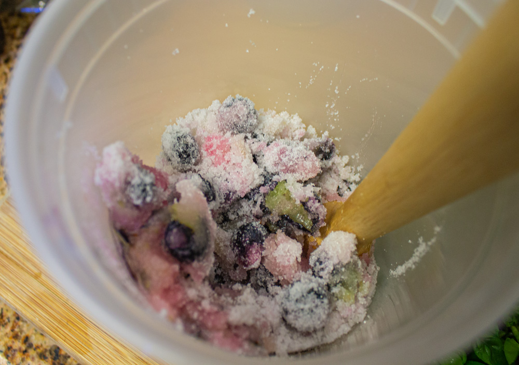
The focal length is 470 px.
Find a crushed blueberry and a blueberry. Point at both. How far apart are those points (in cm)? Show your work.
Crushed blueberry: at (249, 244), depth ≈ 13.7 cm
Blueberry: at (306, 304), depth ≈ 12.4 cm
Gap in the image plane ≈ 2.1 cm
Depth gap = 13.7 - 12.4 = 1.3 cm
Distance = √(gap in the image plane² + depth gap²) = √(2.1² + 1.3²) = 2.5 cm
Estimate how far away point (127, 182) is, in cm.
11.7
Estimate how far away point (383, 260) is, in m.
0.151
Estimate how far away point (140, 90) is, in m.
0.145
